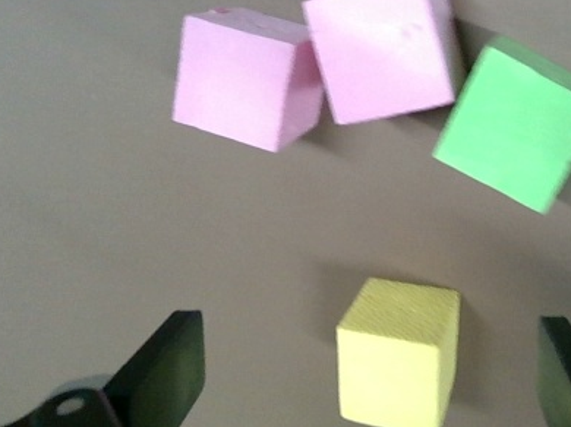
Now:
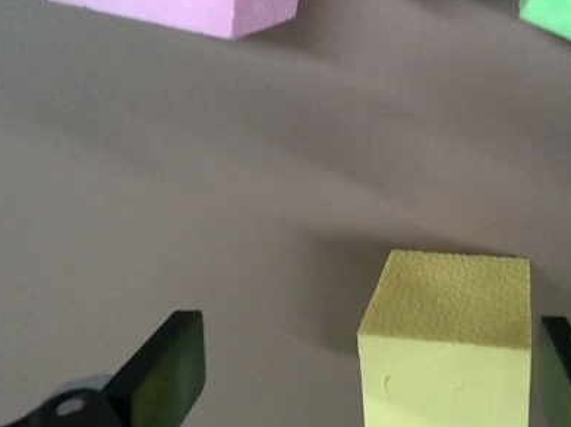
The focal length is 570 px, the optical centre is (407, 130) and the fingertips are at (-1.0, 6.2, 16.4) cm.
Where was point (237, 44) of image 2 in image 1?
[279, 153]
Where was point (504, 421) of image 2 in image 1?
[425, 394]
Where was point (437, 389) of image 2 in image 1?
[383, 368]
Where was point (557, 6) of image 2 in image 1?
[453, 153]
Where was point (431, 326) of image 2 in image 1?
[382, 328]
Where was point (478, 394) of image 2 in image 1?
[407, 373]
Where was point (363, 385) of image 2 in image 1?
[338, 362]
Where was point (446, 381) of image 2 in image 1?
[390, 363]
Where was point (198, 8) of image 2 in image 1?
[257, 134]
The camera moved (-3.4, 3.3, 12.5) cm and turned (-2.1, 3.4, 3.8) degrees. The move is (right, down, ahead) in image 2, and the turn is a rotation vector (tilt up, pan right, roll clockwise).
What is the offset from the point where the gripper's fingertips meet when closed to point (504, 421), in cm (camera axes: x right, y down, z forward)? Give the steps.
Same point in image 1: (425, 394)
Lens distortion: small
With the camera's turn undone = (425, 394) rotated by (2.1, -3.4, -3.8) degrees = (408, 368)
Shift in x = 408 − 504 = -96 px
Pixels from centre = 408 − 407 = 1 px
Depth = (focal length × move right − pixels from centre × move ahead) / shift = (570 × (-3.4) − 1 × 12.5) / (-96) = (-1938 − 12.5) / (-96) = -1950.5 / (-96) = 20.3 cm
Right of the camera = (x − centre x) × depth / focal length = (504 − 407) × 20.3 / 570 = 3.5 cm
Down from the camera = (y − centre y) × depth / focal length = (421 − 130) × 20.3 / 570 = 10.4 cm
From the fingertips = (right, down, depth) − fingertips = (3.5, 10.4, 20.3) − (-1.0, 6.2, 16.4) = (4.5, 4.2, 3.9) cm
Between the fingers? no
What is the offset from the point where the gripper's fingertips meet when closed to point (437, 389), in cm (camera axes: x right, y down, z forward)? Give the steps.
Same point in image 1: (383, 368)
Lens distortion: small
With the camera's turn undone = (383, 368) rotated by (2.1, -3.4, -3.8) degrees = (365, 347)
Shift in x = 365 − 437 = -72 px
Pixels from centre = 365 − 407 = -42 px
Depth = (focal length × move right − pixels from centre × move ahead) / shift = (570 × (-3.4) − (-42) × 12.5) / (-72) = (-1938 − (-525)) / (-72) = -1413 / (-72) = 19.6 cm
Right of the camera = (x − centre x) × depth / focal length = (437 − 407) × 19.6 / 570 = 1.0 cm
Down from the camera = (y − centre y) × depth / focal length = (389 − 130) × 19.6 / 570 = 8.9 cm
From the fingertips = (right, down, depth) − fingertips = (1.0, 8.9, 19.6) − (-1.0, 6.2, 16.4) = (2.0, 2.7, 3.2) cm
Between the fingers? no
